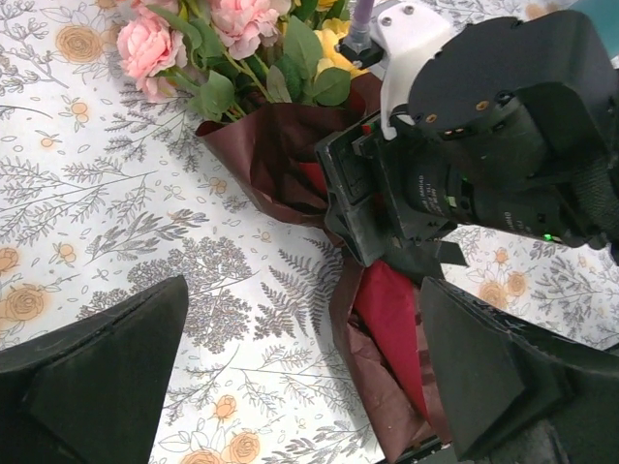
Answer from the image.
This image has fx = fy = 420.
Between the spot at pixel 416,30 and the spot at pixel 397,360, which is nearer the lens? Answer: The spot at pixel 416,30.
Camera-to-spot at pixel 498,174 range, in millimeters? Answer: 181 mm.
I want to know how far the spot at pixel 37,221 is from the camera. (in millimeters) Answer: 348 mm.
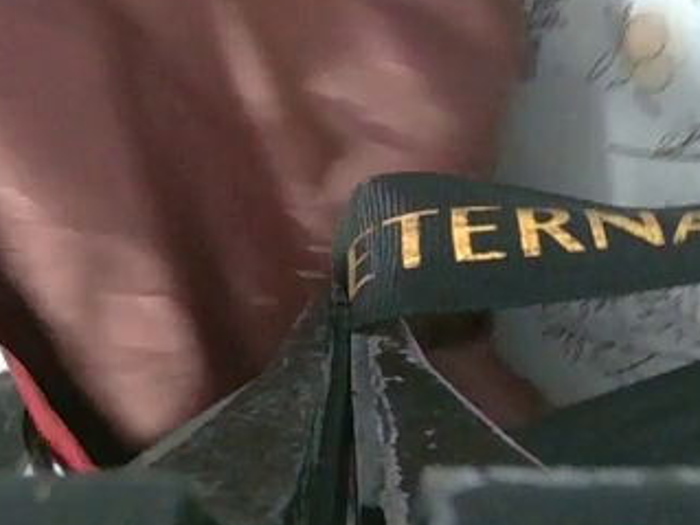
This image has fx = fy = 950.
Between the spot at pixel 472,266 and the spot at pixel 301,249, which is nearer the lens? Answer: The spot at pixel 472,266.
Camera-to-spot at pixel 472,302 range, in millimeters? Answer: 141 mm.
I want to know how far the spot at pixel 25,130 is from the camera. (in millimeters) Answer: 206 mm.
